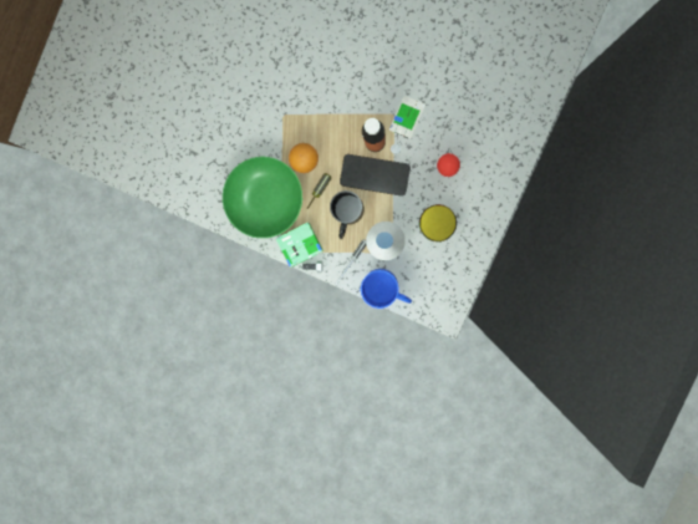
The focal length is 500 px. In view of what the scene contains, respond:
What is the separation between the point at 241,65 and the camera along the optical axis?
117.6cm

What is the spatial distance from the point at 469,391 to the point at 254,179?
52.87 inches

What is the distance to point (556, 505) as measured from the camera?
2038 millimetres

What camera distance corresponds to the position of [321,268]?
45.42 inches

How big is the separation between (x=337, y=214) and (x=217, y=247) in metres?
1.102

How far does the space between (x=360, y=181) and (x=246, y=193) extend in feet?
0.883

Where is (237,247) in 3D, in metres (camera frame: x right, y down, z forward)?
(-0.473, -0.064, 2.119)

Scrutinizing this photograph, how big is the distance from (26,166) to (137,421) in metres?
1.208

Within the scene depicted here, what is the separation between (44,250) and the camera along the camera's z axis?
219.9 centimetres

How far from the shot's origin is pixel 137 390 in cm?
218.4

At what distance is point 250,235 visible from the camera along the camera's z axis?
1140mm

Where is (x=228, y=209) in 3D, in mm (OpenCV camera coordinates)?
(-278, -121, 1154)

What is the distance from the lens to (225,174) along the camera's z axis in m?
1.190

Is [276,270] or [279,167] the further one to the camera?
[276,270]

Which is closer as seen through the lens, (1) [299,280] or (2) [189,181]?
(2) [189,181]

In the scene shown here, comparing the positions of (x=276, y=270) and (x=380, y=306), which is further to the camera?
(x=276, y=270)

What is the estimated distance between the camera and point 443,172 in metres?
1.103
